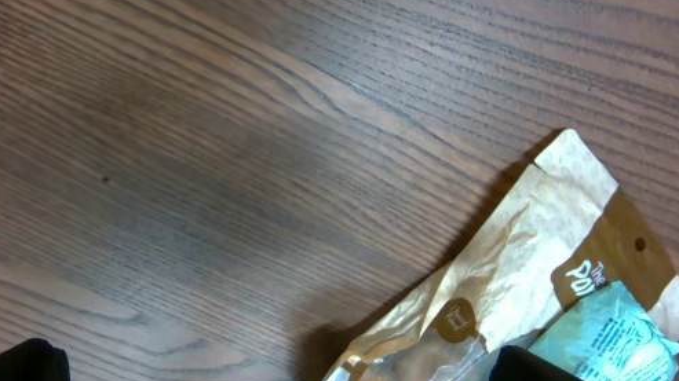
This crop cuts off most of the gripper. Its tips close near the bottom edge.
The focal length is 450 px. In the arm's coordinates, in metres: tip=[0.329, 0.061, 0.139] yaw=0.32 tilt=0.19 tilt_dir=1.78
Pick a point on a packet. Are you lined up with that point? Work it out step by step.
Packet: pixel (565, 240)
Where the gripper would land: (266, 198)
Offset right in the image ≈ 0.149 m
Offset up in the image ≈ -0.015 m
Image right, in the arm's axes = (cos(yaw), sin(yaw)) = (cos(0.32), sin(0.32)) = (0.949, 0.315)
Image up, in the arm's axes = (-sin(yaw), cos(yaw)) = (-0.315, 0.949)
Move = offset right × image right + offset up × image up = 0.149 × (0.949, 0.315) + (-0.015) × (-0.315, 0.949) = (0.146, 0.033) m
Target = tip + move = (0.329, 0.061) + (0.146, 0.033) = (0.475, 0.094) m
Length of the move = √(0.146² + 0.033²) = 0.150 m
Lined up (within 0.02 m)? 0.150 ≥ 0.02, so no
